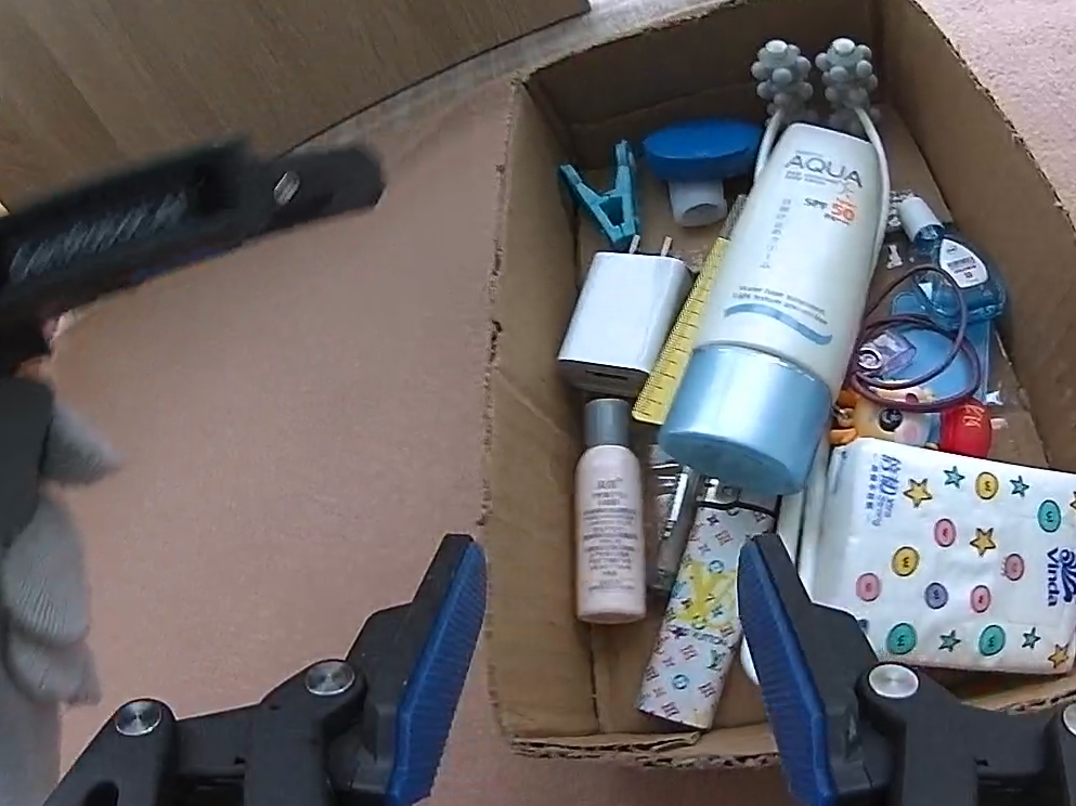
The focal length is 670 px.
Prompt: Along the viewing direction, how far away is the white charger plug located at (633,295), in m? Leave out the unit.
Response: 0.229

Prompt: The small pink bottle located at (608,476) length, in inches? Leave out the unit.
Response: 2.8

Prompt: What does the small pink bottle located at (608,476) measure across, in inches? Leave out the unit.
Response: 0.8

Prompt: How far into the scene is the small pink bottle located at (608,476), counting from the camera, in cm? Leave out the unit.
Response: 20.4

